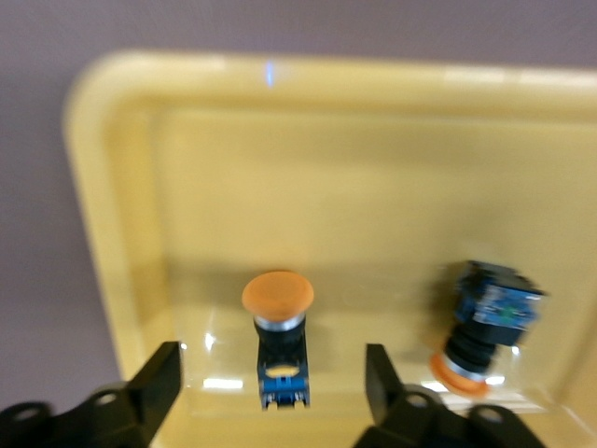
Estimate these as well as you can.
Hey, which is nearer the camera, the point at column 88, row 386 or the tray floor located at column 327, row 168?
The tray floor located at column 327, row 168
